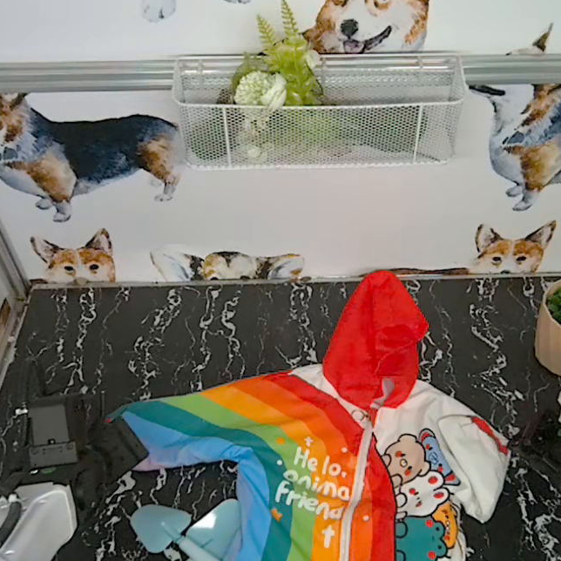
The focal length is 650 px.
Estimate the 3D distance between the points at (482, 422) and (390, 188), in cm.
43.2
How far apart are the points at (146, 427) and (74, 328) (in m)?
0.277
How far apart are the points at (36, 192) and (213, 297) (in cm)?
35.5
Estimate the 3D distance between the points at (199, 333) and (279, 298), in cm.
16.6
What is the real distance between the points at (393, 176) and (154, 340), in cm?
50.7
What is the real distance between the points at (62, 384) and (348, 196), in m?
0.588
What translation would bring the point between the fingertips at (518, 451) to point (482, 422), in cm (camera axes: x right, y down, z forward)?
-4.9, -4.2, 2.4
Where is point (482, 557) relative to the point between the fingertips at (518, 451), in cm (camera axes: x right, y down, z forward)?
-7.8, 13.1, -8.3
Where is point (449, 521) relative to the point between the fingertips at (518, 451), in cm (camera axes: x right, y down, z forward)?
-13.1, 7.2, -11.8
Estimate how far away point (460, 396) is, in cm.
106.4
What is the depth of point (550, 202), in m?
1.158
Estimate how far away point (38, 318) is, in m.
1.210
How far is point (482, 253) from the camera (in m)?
1.250
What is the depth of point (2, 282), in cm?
122.2
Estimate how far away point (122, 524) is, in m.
0.932
